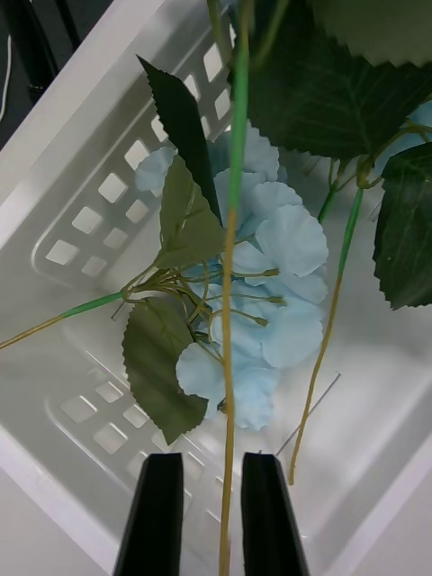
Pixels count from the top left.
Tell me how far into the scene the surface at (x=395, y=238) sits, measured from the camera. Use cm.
Roughly 14.9 centimetres.
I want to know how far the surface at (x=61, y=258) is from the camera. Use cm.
Roughly 21.7 centimetres.
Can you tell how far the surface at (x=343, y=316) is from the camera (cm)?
Roughly 25.5 centimetres.
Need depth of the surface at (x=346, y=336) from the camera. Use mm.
Roughly 254 millimetres.
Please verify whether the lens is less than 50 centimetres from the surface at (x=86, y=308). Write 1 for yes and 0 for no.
1
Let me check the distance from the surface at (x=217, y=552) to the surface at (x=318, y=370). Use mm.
Roughly 128 millimetres.
